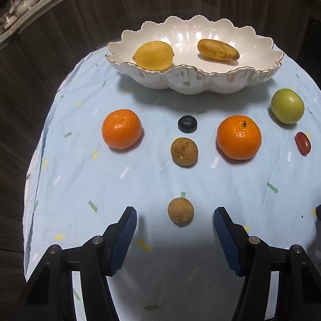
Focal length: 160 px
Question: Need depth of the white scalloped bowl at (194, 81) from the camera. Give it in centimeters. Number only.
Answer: 14.7

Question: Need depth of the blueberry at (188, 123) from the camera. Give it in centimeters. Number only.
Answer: 17.0

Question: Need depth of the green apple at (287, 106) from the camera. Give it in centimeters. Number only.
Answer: 13.5

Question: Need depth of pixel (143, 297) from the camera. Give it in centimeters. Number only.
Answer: 10.2

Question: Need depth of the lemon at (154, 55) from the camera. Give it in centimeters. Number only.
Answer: 19.5

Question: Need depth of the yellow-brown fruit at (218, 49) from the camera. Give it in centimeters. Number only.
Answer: 20.7

